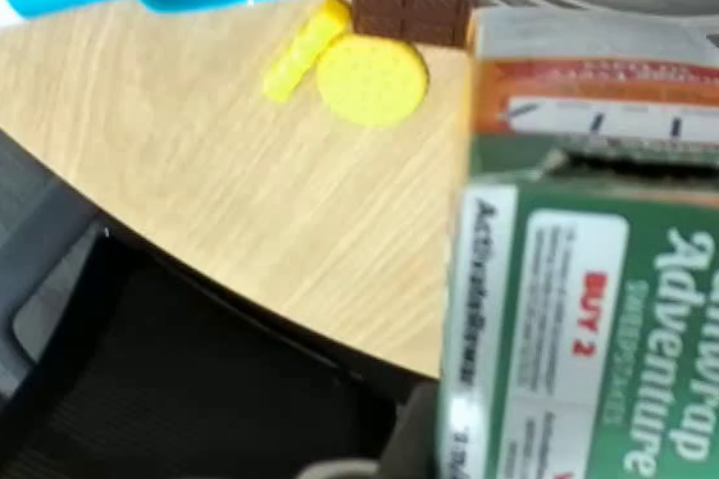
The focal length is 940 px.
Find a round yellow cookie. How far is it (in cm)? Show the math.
Location: (372, 68)
Edges: (317, 74), (425, 88)
Apparent size = √((425 - 317)² + (88 - 74)²) = 109 px
True size ≈ 4.7 cm
Distance from the camera = focal length · true size / apparent size = 940 · 4.7 / 109 = 40.5 cm
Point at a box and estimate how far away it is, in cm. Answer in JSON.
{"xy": [663, 226], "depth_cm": 10.6}
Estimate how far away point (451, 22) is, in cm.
37.1
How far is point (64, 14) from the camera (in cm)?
39.9
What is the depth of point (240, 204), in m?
0.474
